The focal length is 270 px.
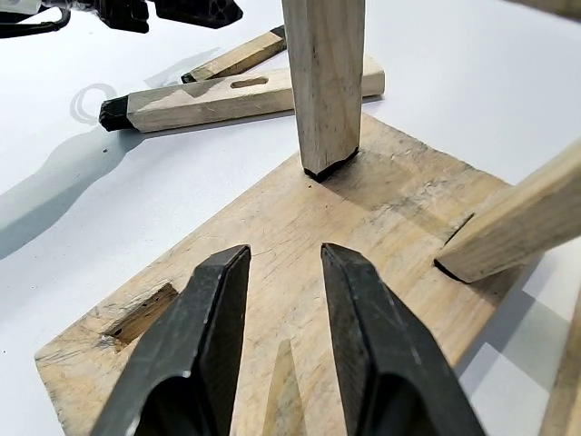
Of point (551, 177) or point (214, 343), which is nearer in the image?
point (214, 343)

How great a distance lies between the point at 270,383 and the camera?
4.47 inches

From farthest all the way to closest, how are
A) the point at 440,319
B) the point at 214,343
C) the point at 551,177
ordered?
1. the point at 440,319
2. the point at 551,177
3. the point at 214,343

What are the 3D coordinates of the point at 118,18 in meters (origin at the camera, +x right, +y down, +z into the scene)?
(-0.128, -0.163, 0.206)

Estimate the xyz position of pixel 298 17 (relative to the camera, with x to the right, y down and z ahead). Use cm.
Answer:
(0.4, -8.9, 11.3)

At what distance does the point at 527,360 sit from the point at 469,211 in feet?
0.254

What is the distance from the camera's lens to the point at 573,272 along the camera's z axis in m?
0.151

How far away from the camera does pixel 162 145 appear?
9.49 inches

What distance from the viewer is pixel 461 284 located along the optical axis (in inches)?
4.98

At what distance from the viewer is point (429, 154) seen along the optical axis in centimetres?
16.7

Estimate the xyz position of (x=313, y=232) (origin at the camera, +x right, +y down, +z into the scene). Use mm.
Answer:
(14, -1, 149)

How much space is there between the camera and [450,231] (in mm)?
140

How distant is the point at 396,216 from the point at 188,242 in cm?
11.5

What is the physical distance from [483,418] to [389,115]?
20.7 centimetres

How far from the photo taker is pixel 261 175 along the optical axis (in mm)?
210

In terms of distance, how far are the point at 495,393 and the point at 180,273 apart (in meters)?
0.164

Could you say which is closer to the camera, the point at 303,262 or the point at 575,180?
the point at 575,180

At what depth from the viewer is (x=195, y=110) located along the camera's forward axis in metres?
0.235

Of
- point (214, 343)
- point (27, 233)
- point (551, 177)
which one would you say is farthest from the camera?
point (27, 233)

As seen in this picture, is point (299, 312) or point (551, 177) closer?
point (551, 177)

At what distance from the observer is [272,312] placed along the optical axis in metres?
0.129

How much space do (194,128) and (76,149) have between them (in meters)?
0.110

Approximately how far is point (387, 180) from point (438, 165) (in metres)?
0.031
